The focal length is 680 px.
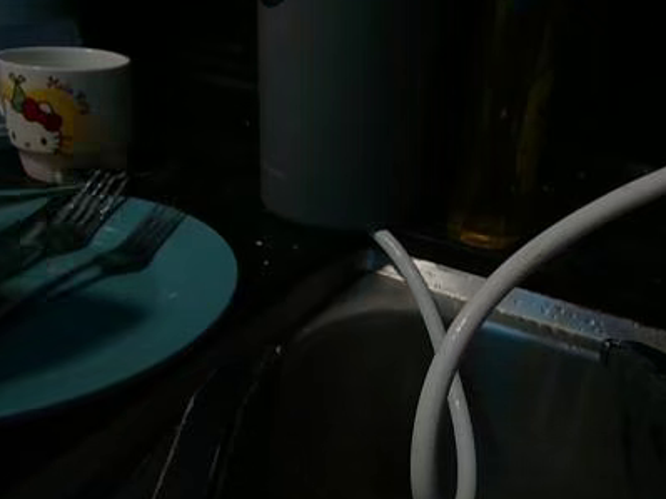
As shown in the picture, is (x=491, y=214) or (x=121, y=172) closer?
(x=491, y=214)

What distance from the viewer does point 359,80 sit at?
0.398m

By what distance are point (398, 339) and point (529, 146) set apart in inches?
5.70

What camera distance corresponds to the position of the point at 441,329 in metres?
0.402

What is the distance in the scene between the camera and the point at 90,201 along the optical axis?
402 mm

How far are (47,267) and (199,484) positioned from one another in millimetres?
305

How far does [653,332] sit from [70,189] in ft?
1.152

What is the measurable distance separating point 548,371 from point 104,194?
28.3cm

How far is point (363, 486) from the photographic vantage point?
44.6 centimetres

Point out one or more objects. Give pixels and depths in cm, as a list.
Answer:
- white hose (429, 439): 26.0 cm

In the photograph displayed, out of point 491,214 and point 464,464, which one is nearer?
point 464,464

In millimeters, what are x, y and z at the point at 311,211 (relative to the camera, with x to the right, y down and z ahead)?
(-13, -24, 437)

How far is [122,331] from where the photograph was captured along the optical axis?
307mm

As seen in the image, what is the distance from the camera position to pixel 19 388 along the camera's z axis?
260mm

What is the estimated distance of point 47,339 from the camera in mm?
299

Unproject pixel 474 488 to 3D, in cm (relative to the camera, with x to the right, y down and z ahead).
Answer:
(7.1, 11.9, 32.8)

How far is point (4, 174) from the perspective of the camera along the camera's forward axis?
49.2cm

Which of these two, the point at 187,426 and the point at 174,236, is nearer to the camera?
the point at 187,426
